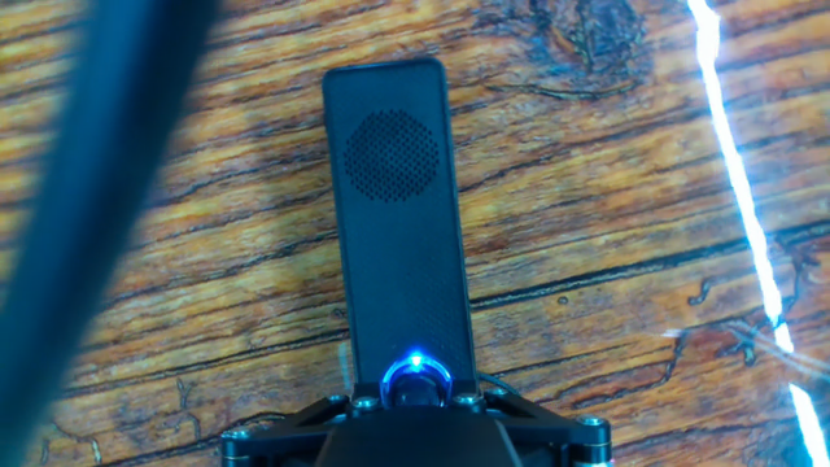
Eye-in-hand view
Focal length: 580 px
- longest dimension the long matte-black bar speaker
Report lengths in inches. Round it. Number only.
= 5
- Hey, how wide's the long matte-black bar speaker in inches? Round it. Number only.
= 2
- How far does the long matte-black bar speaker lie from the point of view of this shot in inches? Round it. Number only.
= 11
